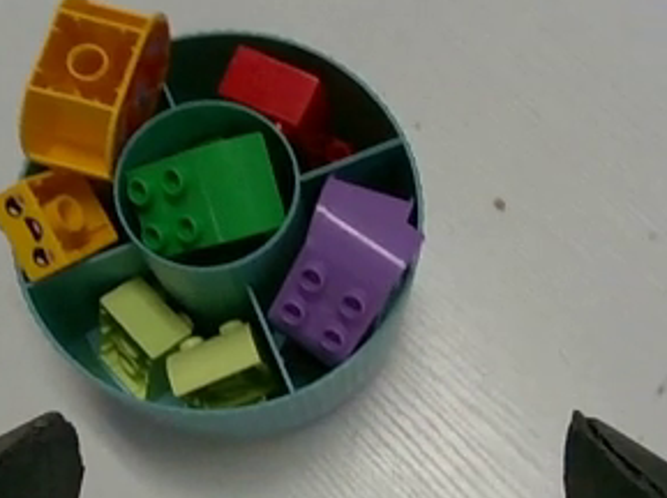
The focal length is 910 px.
[request] what is distance of the surface at 635,342 to the camera
Measure in mm.
[reply] 408
[request] Which is nearer in depth, the surface at 68,210 or the surface at 229,496?
[reply] surface at 68,210
[request] Checking: how far is the surface at 589,86 from the surface at 68,210? Measure in mm.
[reply] 263
[request] Find the distance between the surface at 589,86 and the camera. Measure in mm.
[reply] 453
[request] For this image, determine the depth of the surface at 578,406. Measure in mm.
[reply] 399
[request] Along the viewing direction, how far away is the surface at 582,402? Measure in mm.
[reply] 399
[request] Estimate the distance that separates the surface at 635,342 and the surface at 578,406. Measure in mm.
[reply] 41
